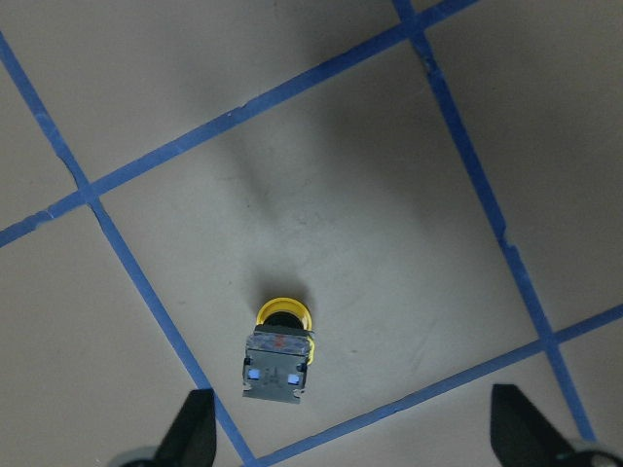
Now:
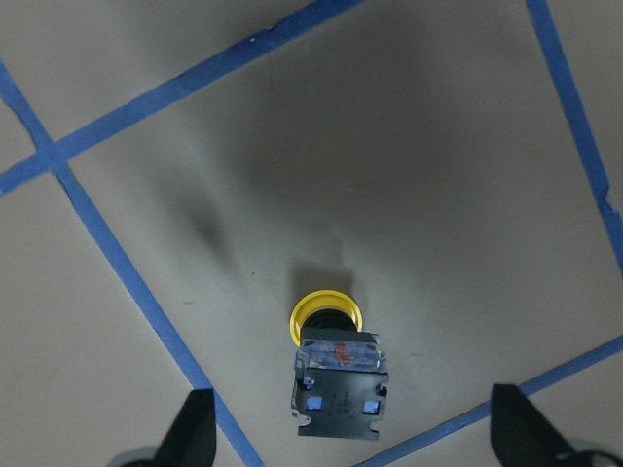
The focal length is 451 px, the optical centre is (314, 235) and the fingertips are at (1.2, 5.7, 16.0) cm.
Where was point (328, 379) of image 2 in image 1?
[264, 358]
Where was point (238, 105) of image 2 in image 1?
[218, 160]
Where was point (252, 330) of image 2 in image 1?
[229, 325]
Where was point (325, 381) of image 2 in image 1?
[262, 359]
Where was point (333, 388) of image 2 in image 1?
[267, 364]
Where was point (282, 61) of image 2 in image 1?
[250, 130]
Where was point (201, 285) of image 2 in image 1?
[192, 290]
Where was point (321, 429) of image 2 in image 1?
[259, 393]
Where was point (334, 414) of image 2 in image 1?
[267, 383]
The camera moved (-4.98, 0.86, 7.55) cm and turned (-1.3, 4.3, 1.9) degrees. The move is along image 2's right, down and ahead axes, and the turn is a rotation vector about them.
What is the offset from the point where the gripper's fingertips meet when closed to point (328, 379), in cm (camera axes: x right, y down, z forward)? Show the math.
Same point in image 1: (264, 358)
Lens distortion: small
Without the rotation = (264, 358) rotated by (1.3, -4.3, -1.9) degrees = (234, 350)
Parallax in x = 234 - 328 = -94 px
Pixels from centre = 234 - 314 = -80 px
Depth = (focal length * move right - pixels from centre * move ahead) / parallax = (451 * (-4.98) - (-80) * 7.55) / (-94) = (-2245.98 - (-604)) / (-94) = -1641.98 / (-94) = 17.5 cm
Right of the camera = (x - centre x) * depth / focal length = (328 - 314) * 17.5 / 451 = 0.5 cm
Down from the camera = (y - centre y) * depth / focal length = (379 - 235) * 17.5 / 451 = 5.6 cm
From the fingertips = (right, down, depth) - fingertips = (0.5, 5.6, 17.5) - (1.2, 5.7, 16.0) = (-0.7, -0.1, 1.5) cm
Is that point where the fingertips would close? no
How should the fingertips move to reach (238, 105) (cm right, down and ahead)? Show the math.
Same point in image 1: (218, 160)
Lens distortion: small
Without the rotation = (218, 160) rotated by (1.3, -4.3, -1.9) degrees = (179, 152)
Parallax in x = 179 - 238 = -59 px
Pixels from centre = 179 - 314 = -135 px
Depth = (focal length * move right - pixels from centre * move ahead) / parallax = (451 * (-4.98) - (-135) * 7.55) / (-59) = (-2245.98 - (-1019.25)) / (-59) = -1226.73 / (-59) = 20.8 cm
Right of the camera = (x - centre x) * depth / focal length = (238 - 314) * 20.8 / 451 = -3.5 cm
Down from the camera = (y - centre y) * depth / focal length = (105 - 235) * 20.8 / 451 = -6.0 cm
From the fingertips = (right, down, depth) - fingertips = (-3.5, -6.0, 20.8) - (1.2, 5.7, 16.0) = (-4.7, -11.7, 4.8) cm
Is that point where the fingertips would close? no
